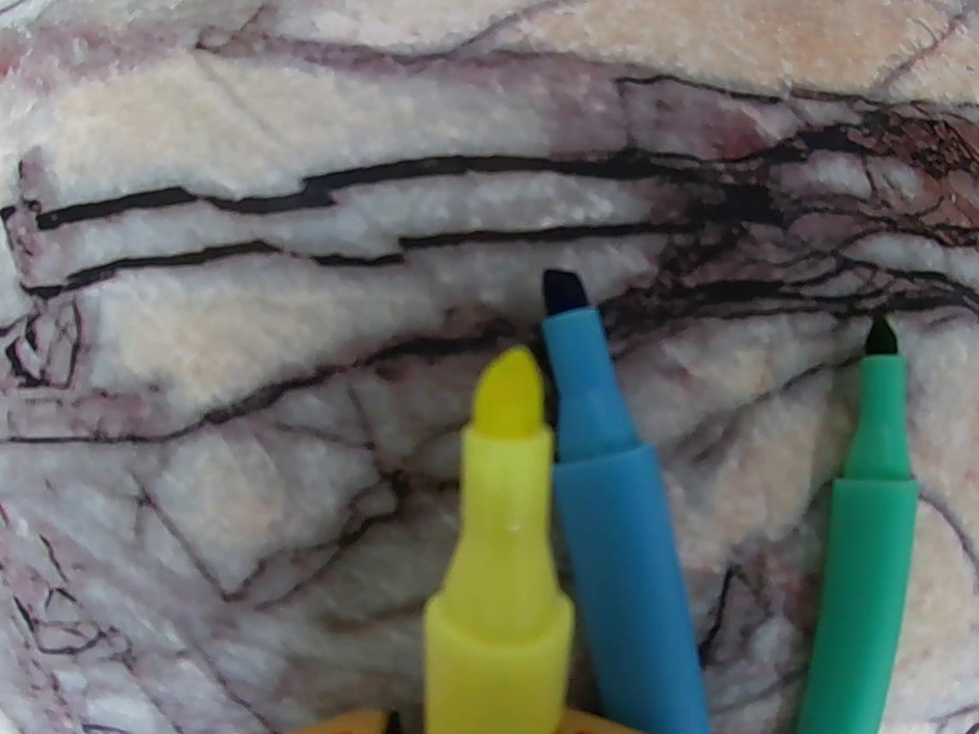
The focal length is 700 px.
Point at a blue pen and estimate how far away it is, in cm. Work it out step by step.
Pixel: (610, 496)
Edges: (561, 525), (667, 504)
Apparent size = √((667 - 561)² + (525 - 504)²) = 108 px
Real size ≈ 1.4 cm
Depth = focal length · real size / apparent size = 700 · 1.4 / 108 = 9.1 cm
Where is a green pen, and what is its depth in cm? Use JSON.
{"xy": [872, 517], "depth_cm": 8.9}
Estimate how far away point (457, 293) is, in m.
0.102
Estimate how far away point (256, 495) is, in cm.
9.7
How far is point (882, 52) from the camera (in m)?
0.112
